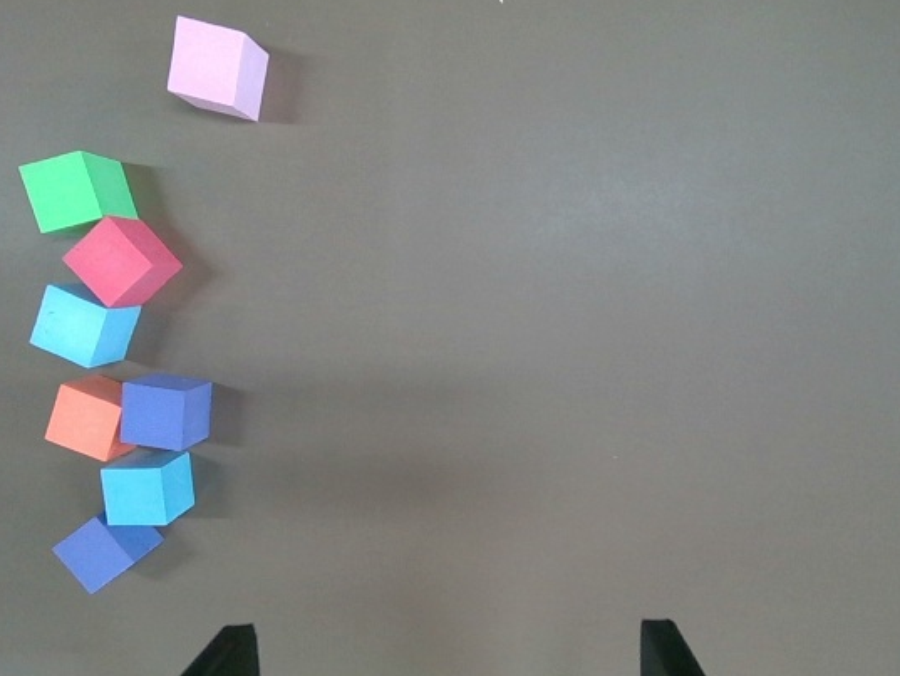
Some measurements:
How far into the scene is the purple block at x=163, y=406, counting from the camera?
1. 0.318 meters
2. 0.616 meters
2. 0.616 meters
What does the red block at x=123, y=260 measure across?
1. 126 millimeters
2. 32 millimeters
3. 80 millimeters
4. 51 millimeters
3. 80 millimeters
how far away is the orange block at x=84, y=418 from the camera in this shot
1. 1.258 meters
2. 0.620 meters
2. 0.620 meters
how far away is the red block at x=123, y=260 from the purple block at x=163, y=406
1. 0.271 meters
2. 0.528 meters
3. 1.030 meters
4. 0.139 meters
4. 0.139 meters
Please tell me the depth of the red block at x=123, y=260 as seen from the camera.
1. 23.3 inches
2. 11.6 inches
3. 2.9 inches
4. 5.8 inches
1. 23.3 inches
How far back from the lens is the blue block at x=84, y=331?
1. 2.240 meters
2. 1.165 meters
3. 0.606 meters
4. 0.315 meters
3. 0.606 meters
